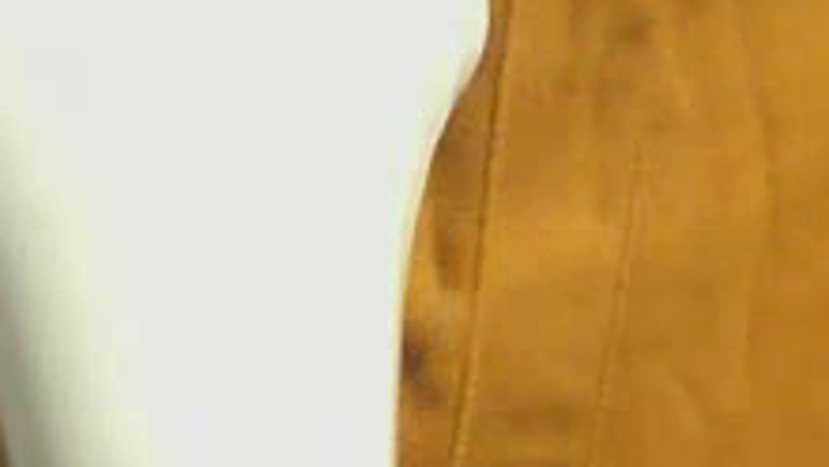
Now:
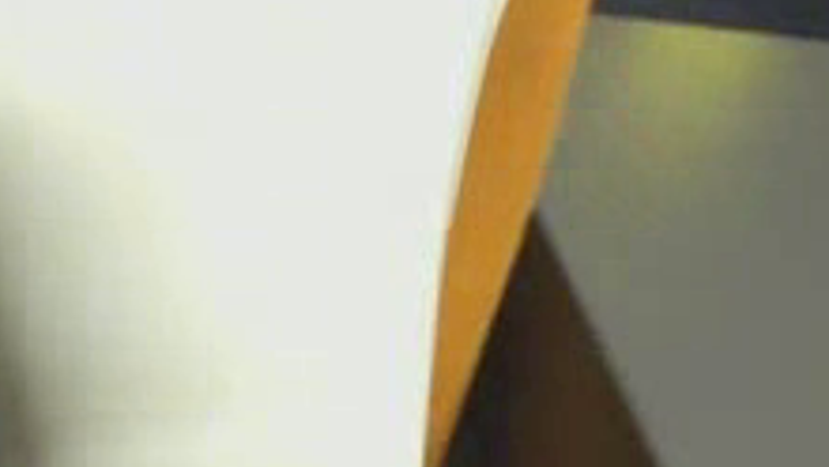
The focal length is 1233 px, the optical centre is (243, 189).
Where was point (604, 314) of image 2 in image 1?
out of view
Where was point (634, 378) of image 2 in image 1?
out of view
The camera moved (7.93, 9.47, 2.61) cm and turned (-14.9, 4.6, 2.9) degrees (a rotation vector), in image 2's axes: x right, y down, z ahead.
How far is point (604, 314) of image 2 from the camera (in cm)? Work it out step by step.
Same point in image 1: out of view, so can't triangulate
Depth ≈ 31.1 cm
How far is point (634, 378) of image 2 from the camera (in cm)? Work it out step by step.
Same point in image 1: out of view, so can't triangulate
Depth ≈ 29.2 cm
